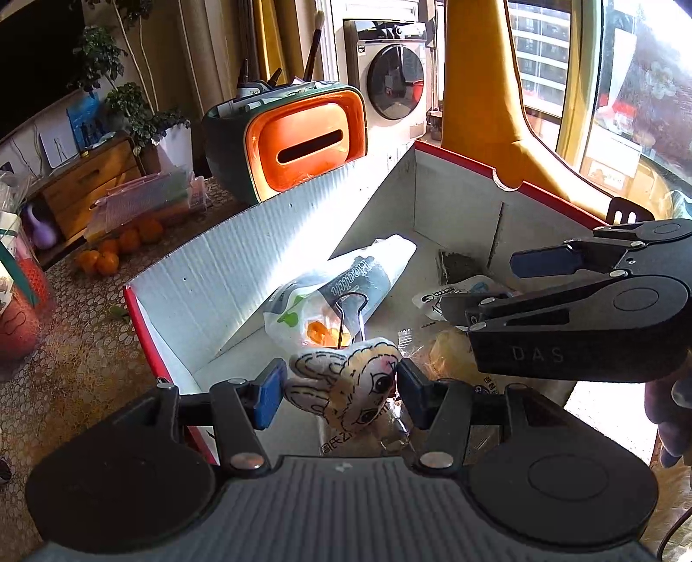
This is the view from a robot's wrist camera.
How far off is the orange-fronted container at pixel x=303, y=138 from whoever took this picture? 0.355 m.
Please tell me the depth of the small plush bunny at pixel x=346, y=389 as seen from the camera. 0.128 m.
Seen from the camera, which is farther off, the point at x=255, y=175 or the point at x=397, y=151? The point at x=255, y=175.
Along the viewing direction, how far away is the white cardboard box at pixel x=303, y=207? 0.243 m.
